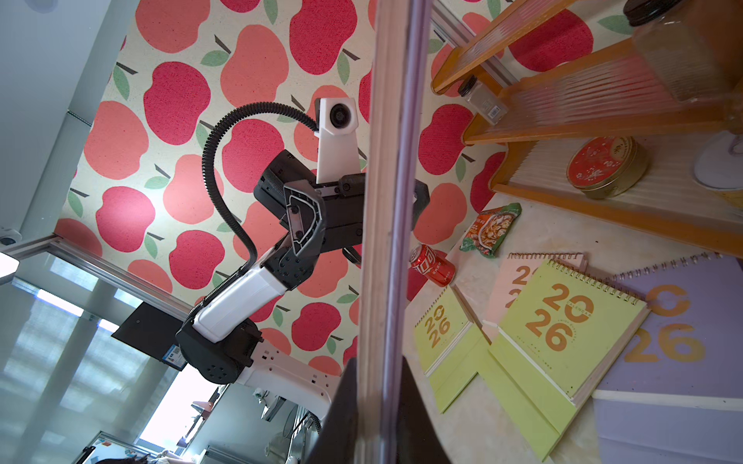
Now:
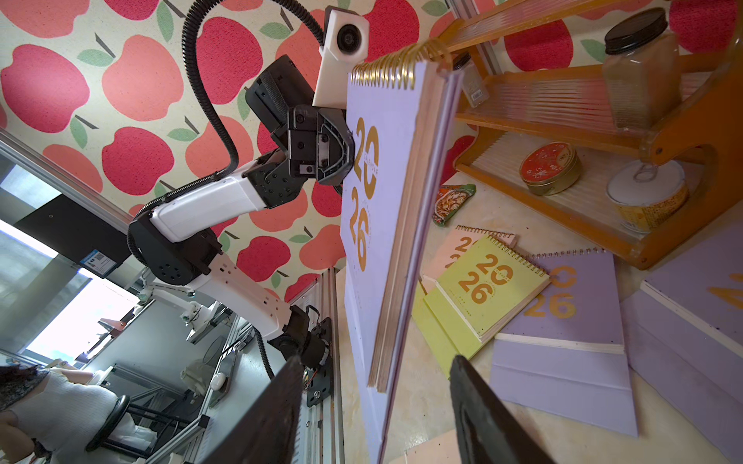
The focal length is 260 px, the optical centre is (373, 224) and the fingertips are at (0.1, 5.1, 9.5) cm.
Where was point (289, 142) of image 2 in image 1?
[290, 224]
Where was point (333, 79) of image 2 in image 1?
[332, 152]
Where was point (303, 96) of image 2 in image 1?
[304, 176]
